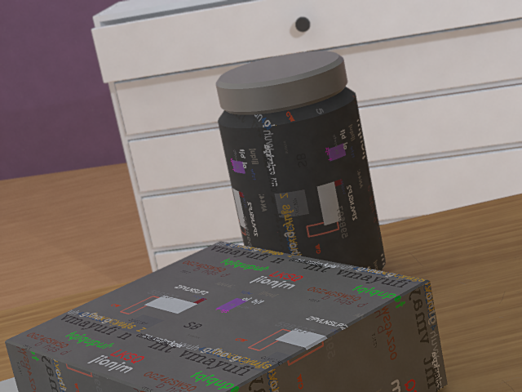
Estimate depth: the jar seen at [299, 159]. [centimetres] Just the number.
58.0
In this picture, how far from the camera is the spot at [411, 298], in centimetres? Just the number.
47.8
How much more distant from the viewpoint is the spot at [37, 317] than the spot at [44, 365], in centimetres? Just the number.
17.6
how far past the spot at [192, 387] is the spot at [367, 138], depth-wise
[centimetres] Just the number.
192.4
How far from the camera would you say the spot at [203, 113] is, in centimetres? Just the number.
240.5
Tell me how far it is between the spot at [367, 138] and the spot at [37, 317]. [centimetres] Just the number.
172.6
